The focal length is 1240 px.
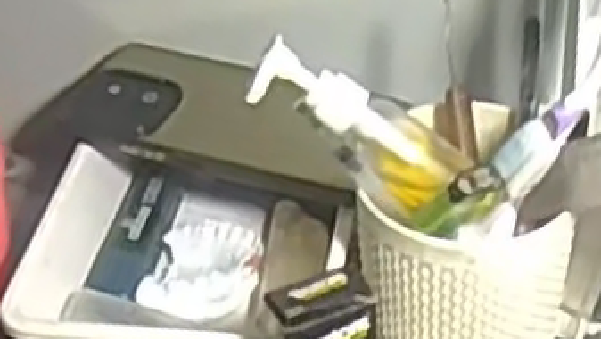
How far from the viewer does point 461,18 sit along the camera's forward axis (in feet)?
2.080

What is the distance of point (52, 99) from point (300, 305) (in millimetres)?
278

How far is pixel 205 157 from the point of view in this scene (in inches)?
24.27

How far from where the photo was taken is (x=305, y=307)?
0.468 m

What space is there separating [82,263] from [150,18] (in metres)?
0.137

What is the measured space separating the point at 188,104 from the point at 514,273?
203mm

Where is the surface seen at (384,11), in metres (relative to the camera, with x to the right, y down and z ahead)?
(0.044, -0.082, 0.646)

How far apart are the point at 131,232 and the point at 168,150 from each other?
0.050m

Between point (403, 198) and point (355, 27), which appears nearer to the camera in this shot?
point (403, 198)

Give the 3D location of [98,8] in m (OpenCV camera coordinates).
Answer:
(-0.103, -0.083, 0.664)

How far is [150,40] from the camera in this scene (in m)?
0.673

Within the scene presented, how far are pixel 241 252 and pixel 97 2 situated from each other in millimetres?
156

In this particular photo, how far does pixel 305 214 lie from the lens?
62.7cm

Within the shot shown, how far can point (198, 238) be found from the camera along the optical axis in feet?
2.086

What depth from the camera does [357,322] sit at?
479 millimetres

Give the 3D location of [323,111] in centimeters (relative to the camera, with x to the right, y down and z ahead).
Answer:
(1.0, -2.3, 50.2)

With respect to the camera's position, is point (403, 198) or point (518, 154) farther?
point (403, 198)

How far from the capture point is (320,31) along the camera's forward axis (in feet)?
2.154

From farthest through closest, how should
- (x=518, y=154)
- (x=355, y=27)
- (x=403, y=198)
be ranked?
(x=355, y=27) → (x=403, y=198) → (x=518, y=154)

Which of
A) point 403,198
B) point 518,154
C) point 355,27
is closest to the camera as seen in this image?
point 518,154

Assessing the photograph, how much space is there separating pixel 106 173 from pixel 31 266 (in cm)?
10.4

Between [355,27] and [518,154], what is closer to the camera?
[518,154]
